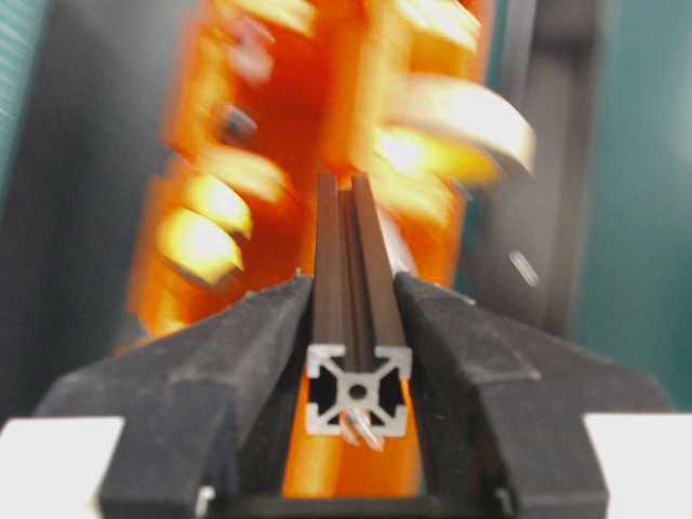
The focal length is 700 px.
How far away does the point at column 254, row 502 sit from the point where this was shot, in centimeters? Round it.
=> ~8 centimeters.
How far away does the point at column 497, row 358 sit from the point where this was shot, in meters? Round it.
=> ~0.10 meters.
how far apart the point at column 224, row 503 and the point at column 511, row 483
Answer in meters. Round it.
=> ~0.03 meters.
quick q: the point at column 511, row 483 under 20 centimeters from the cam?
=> Yes.
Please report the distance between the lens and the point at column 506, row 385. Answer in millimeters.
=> ~89 millimeters.
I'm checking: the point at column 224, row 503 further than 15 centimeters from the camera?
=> No.
